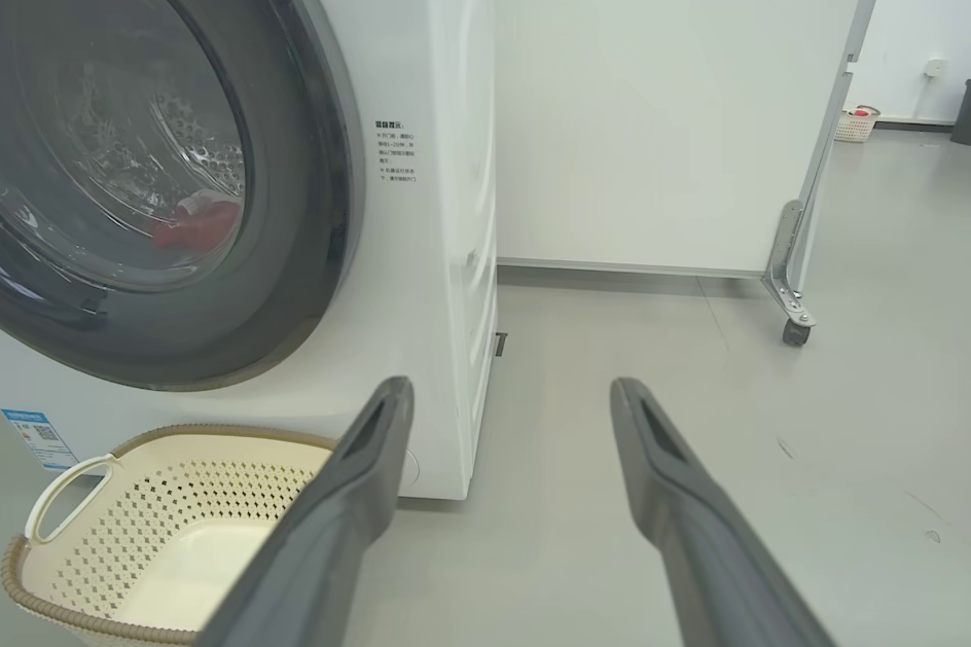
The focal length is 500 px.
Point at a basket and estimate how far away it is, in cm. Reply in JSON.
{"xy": [128, 574], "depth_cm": 54.6}
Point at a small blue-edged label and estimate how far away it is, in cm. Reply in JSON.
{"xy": [41, 437], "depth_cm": 62.8}
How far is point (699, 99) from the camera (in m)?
0.88
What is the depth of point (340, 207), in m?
0.39
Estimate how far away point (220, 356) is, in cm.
47.4
